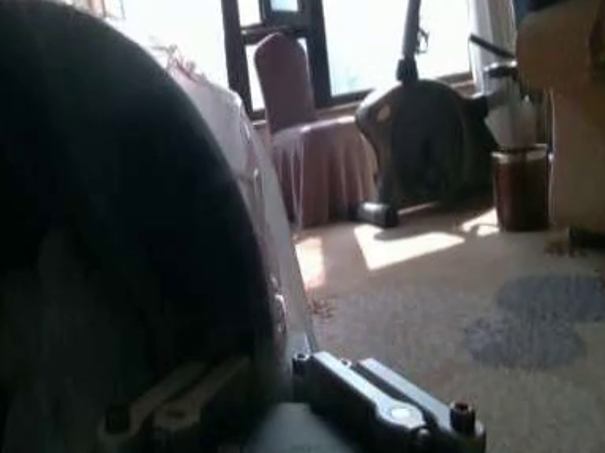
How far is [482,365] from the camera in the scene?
130.9cm

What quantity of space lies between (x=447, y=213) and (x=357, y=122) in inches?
23.01

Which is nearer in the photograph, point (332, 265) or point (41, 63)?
point (41, 63)

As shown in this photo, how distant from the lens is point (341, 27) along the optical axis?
3.757 metres

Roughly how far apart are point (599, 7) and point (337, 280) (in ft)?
3.585

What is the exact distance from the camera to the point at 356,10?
149.29 inches

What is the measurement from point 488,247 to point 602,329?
2.571 ft

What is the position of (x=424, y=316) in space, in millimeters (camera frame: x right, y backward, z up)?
(356, -1610, -200)

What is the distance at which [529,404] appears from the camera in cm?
113.4

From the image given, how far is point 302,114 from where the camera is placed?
3.408 metres

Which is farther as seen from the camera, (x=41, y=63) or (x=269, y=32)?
(x=269, y=32)

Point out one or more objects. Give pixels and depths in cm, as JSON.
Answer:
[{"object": "bin", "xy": [520, 191], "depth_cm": 226.6}]

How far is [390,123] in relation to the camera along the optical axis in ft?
9.200

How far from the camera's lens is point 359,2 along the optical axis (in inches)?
149.58

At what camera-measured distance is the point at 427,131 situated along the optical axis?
290.7 cm

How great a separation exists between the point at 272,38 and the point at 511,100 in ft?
4.942

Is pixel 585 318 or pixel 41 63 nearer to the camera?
pixel 41 63

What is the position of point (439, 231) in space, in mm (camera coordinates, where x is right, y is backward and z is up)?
(626, -2484, -12)
